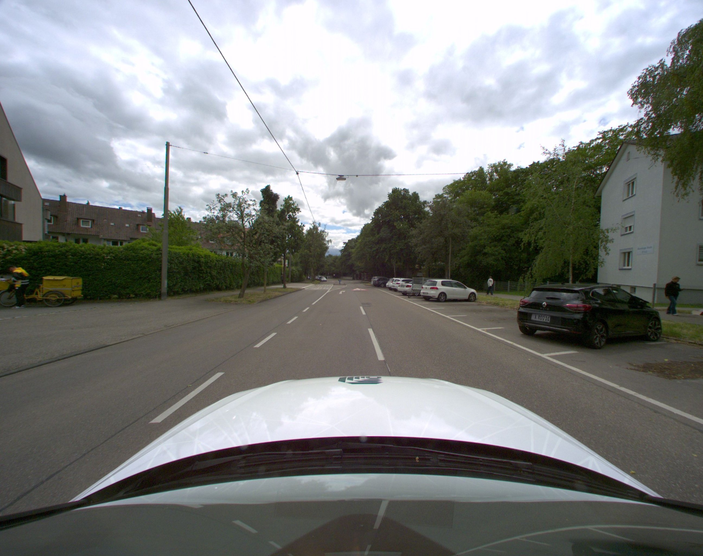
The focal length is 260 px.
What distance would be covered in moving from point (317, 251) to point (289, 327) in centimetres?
5109

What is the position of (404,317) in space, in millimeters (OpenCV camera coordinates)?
(1789, 1523, 9831)

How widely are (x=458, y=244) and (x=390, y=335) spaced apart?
20442 mm

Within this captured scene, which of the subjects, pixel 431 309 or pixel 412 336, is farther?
pixel 431 309

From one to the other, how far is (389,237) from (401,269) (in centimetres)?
3335

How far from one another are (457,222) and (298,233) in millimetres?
16080

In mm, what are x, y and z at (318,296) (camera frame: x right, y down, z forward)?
(-2957, 1568, 20680)

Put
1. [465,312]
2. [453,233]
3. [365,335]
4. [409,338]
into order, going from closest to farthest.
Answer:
[409,338] → [365,335] → [465,312] → [453,233]

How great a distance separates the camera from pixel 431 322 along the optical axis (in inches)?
354

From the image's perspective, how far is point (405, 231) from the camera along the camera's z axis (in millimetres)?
35828

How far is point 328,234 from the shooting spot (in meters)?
71.9

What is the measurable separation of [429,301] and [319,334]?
37.3 ft

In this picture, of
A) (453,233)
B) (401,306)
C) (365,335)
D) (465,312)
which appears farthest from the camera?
(453,233)

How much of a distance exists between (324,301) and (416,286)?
7.63 m

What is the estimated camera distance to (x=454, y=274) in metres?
36.1

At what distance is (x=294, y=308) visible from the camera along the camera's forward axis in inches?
516

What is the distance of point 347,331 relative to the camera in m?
7.45

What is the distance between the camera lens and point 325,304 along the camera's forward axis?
15.0 meters

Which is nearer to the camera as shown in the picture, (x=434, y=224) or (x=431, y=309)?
(x=431, y=309)

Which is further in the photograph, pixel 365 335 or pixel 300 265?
pixel 300 265

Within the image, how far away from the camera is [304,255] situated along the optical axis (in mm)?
59278

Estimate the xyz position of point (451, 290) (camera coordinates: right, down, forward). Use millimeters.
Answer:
(6305, 941, 17398)

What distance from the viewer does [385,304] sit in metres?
14.9
